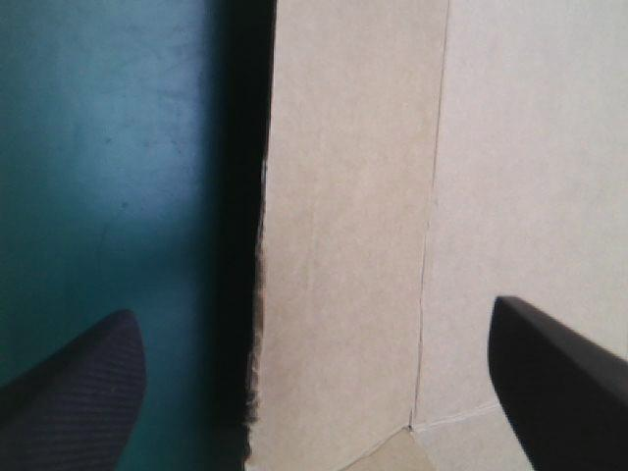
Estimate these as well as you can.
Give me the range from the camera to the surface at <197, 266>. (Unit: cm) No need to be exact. Estimated at 17 cm.
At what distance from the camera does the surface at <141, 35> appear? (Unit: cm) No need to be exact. 16 cm or so.
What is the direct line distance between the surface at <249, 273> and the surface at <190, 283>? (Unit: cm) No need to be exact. It comes to 2 cm.
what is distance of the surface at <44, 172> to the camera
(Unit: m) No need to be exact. 0.15 m.
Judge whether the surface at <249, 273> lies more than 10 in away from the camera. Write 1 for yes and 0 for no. 0
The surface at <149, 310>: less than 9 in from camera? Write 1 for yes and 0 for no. 1
